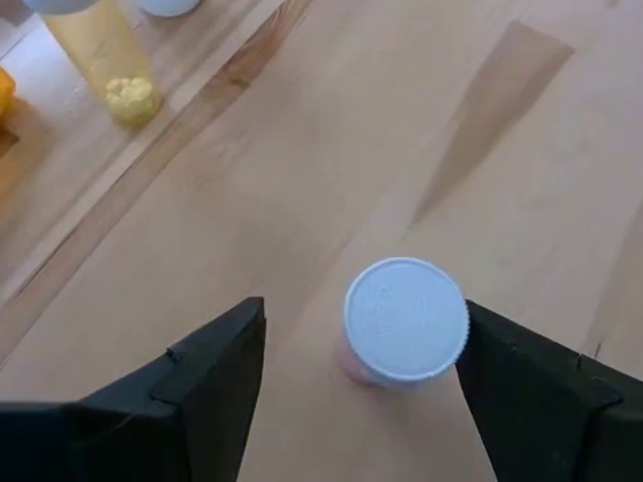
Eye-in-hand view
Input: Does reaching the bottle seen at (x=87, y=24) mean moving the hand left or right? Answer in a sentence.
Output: From the hand's current position, the bottle seen at (x=87, y=24) is to the left.
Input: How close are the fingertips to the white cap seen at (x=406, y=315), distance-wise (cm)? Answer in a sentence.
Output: Measured at the fingertips, my distance to the white cap seen at (x=406, y=315) is 2.4 centimeters.
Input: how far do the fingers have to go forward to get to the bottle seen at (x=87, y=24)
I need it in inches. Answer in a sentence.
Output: Only counting the approach direction, the bottle seen at (x=87, y=24) is forward of the fingertip plane by 1.7 inches.
